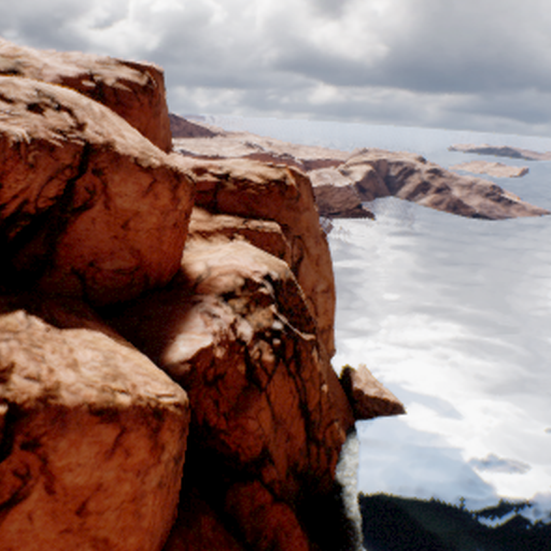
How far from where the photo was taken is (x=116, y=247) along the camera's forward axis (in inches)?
1351

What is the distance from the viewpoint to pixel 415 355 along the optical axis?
6731 cm

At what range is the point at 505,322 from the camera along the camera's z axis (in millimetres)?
80122

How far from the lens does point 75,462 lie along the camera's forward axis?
23.4 metres

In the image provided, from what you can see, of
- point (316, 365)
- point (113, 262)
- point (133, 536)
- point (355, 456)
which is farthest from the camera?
point (355, 456)

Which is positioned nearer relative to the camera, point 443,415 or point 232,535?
point 232,535

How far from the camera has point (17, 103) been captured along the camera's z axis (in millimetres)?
30614

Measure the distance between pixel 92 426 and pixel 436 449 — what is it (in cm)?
3415

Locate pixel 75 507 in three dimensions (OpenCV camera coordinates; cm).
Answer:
(-797, 904, 2360)

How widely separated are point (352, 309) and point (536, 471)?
32.9 meters

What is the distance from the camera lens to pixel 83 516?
23.8 m

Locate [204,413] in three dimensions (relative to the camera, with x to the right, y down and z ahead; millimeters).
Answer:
(-3828, 7022, 31337)

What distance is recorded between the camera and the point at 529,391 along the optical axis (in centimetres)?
6228

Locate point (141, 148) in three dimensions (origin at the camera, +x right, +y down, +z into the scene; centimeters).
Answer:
(-835, -785, 3542)

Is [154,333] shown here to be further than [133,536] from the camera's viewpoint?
Yes

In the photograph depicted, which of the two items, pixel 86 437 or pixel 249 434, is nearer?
pixel 86 437

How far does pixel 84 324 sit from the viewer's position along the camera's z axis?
28.0 m

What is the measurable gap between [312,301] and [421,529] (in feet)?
75.8

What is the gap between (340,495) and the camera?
43239 mm

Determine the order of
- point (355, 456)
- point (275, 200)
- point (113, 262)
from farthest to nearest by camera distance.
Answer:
point (275, 200) > point (355, 456) > point (113, 262)

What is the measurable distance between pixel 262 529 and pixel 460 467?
71.2 feet

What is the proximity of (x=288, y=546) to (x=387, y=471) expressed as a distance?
16.0 metres

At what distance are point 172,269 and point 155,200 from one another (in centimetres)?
514
